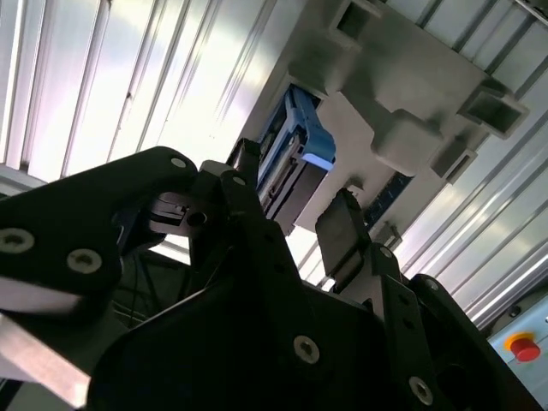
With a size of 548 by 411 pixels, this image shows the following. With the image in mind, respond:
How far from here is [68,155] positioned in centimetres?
34.6

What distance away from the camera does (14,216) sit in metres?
0.06

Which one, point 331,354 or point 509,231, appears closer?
point 331,354

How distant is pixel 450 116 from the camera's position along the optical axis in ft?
1.04

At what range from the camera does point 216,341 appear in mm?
67

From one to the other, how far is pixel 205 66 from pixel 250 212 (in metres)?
0.24

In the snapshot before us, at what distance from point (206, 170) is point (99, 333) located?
66mm

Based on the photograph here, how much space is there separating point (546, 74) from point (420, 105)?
115mm

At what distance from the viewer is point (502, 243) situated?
15.76 inches

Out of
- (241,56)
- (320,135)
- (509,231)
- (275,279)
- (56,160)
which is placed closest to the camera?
(275,279)

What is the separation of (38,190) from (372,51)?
28.8 cm

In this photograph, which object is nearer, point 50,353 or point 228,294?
point 50,353

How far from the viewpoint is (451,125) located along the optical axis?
0.32 meters

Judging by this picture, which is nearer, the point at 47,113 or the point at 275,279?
the point at 275,279

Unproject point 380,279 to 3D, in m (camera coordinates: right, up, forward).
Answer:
(0.031, -0.022, 0.098)

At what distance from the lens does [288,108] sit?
231 millimetres

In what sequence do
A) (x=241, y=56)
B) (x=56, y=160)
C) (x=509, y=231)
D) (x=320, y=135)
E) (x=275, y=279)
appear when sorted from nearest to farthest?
1. (x=275, y=279)
2. (x=320, y=135)
3. (x=241, y=56)
4. (x=56, y=160)
5. (x=509, y=231)

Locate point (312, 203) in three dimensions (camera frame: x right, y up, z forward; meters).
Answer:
(0.042, 0.001, 0.360)

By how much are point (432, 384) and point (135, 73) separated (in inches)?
12.73

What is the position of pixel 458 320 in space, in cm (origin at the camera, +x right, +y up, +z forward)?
(5.5, -3.5, 10.0)

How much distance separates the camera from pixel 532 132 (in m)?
0.33

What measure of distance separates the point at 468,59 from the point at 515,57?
0.135 feet

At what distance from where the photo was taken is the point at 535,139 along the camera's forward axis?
33.5 cm
